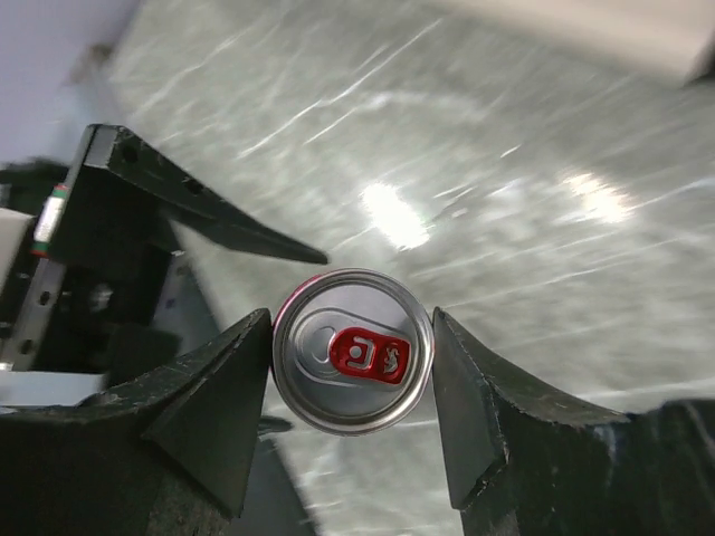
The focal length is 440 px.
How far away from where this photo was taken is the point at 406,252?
341 millimetres

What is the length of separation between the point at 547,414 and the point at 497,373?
0.089ft

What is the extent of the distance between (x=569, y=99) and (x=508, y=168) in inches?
2.21

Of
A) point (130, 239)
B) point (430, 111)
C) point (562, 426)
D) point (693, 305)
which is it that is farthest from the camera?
point (430, 111)

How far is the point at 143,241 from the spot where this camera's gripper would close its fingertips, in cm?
12.8

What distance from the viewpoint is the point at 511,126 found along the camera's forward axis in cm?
30.4

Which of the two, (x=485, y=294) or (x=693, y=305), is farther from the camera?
(x=485, y=294)

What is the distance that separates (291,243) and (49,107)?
668mm

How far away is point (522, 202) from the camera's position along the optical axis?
29.7 cm

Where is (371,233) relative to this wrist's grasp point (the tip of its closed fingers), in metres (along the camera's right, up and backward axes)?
(0.010, 0.044, -0.210)

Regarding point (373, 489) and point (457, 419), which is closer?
point (457, 419)

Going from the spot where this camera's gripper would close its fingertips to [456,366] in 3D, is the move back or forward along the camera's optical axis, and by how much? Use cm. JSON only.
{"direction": "back", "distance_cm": 4.8}

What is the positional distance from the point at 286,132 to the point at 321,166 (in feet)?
0.193

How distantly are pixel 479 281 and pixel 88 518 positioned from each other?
0.278m

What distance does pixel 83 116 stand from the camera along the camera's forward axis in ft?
2.070

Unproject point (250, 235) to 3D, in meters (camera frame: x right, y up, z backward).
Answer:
(-0.059, 0.016, -0.226)

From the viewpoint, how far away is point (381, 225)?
355mm

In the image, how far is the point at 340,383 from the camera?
13.8 cm

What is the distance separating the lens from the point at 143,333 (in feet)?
0.747

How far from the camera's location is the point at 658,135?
25.7cm

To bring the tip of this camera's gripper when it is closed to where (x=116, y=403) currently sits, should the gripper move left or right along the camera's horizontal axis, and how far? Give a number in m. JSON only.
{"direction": "left", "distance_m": 0.035}

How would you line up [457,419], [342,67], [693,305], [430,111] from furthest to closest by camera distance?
[342,67] → [430,111] → [693,305] → [457,419]

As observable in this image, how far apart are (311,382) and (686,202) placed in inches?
9.43

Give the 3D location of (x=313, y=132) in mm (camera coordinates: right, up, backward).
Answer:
(-48, 121, -399)

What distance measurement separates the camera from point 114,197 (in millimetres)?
199

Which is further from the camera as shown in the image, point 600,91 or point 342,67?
point 342,67

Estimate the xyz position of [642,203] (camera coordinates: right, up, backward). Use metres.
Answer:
(0.165, 0.037, -0.259)
